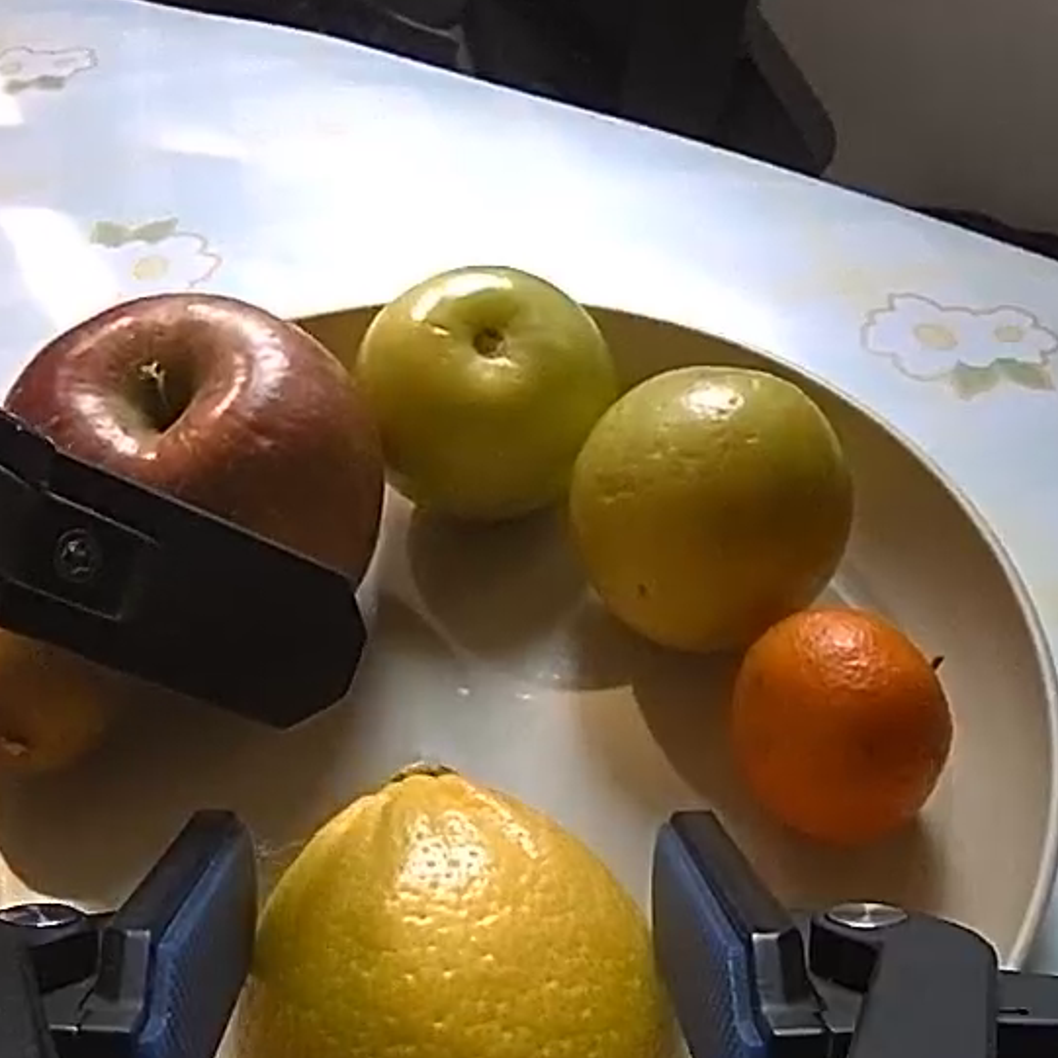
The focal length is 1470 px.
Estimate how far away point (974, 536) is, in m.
0.235
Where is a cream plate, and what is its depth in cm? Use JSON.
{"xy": [495, 667], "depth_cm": 25.4}
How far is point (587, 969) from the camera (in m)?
0.117
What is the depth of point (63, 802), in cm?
24.1
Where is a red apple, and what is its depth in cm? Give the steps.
Location: (212, 403)
Edge pixels: (61, 336), (383, 477)
Apparent span = √((383 − 61)² + (477 − 336)²) = 352 px
Actual span ≈ 5.9 cm
Depth = focal length × actual span ÷ apparent span = 1470 × 5.9 ÷ 352 = 24.6 cm
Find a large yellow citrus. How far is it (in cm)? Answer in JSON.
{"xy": [462, 1057], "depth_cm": 11.0}
